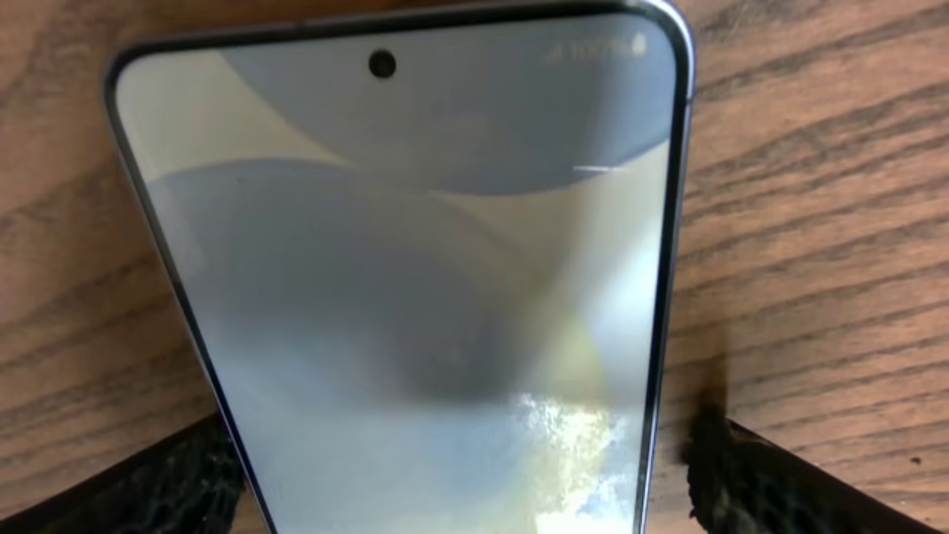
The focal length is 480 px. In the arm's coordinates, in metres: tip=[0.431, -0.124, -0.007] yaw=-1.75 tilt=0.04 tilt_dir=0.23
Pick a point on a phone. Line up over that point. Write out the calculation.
Phone: at (407, 169)
Where the gripper would land: (470, 438)
Gap right in the picture: about -0.009 m
Gap up in the picture: about 0.055 m
Picture right, in the arm's axes = (cos(yaw), sin(yaw)) = (cos(-1.75), sin(-1.75)) = (-0.178, -0.984)
Picture up, in the arm's axes = (-sin(yaw), cos(yaw)) = (0.984, -0.178)
Move = gap right * picture right + gap up * picture up = -0.009 * (-0.178, -0.984) + 0.055 * (0.984, -0.178) = (0.056, -0.001) m
New position = tip + move = (0.431, -0.124) + (0.056, -0.001) = (0.487, -0.125) m
Length of the move = sqrt(0.056^2 + (-0.001)^2) = 0.056 m
Already lined up (within 0.02 m)? 0.056 >= 0.02, so no
